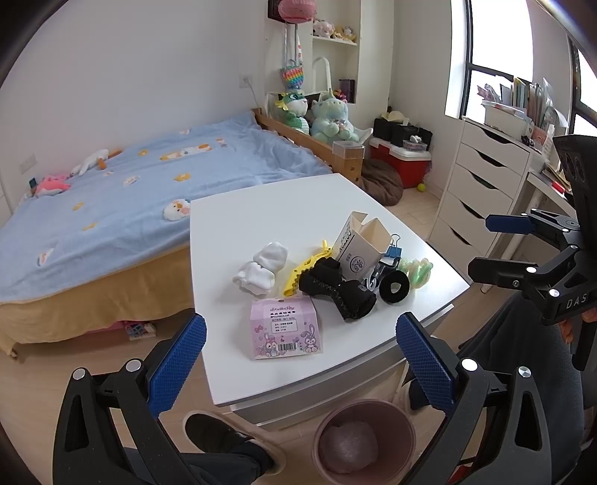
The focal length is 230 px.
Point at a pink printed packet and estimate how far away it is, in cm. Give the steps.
Position in the image: (284, 334)
Edges: (251, 331), (318, 323)
Span in the image = sqrt((318 - 251)**2 + (331 - 323)**2) = 67 px
Physical span ~ 6.4 cm
Distance from the camera = focal length * physical span / span in the image = 230 * 6.4 / 67 = 22.0 cm
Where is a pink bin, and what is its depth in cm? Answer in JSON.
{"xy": [363, 441], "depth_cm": 42.7}
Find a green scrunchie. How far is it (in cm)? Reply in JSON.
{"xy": [418, 269], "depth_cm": 24.3}
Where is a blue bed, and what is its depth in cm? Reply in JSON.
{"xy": [123, 201], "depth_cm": 59.8}
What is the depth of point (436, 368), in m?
0.066
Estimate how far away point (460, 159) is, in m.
0.760
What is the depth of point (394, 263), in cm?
28.2
